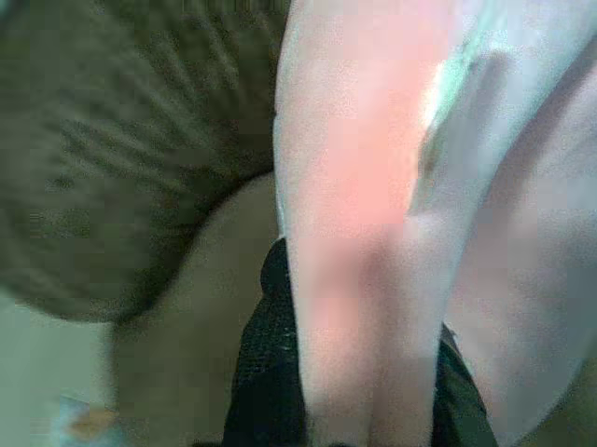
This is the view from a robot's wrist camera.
> Estimate the real-world distance between the point at (48, 25) and the point at (160, 27). [inches] Format: JSON
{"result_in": 4.6}
> Estimate the real-world distance between the point at (130, 244) and the point at (118, 386). [inches] Format: JSON
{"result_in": 8.0}
> Estimate the real-world distance between the point at (127, 209) and the point at (158, 20). [inches] Format: JSON
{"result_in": 9.0}
> Camera-to-point at (130, 244) range? [inches] Format: JSON
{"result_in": 19.4}
> Tell me the distance from the viewpoint to the point at (48, 25). [inches] Format: JSON
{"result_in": 16.4}
> please estimate depth for the point at (169, 420)
[inches] Format: JSON
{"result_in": 17.9}
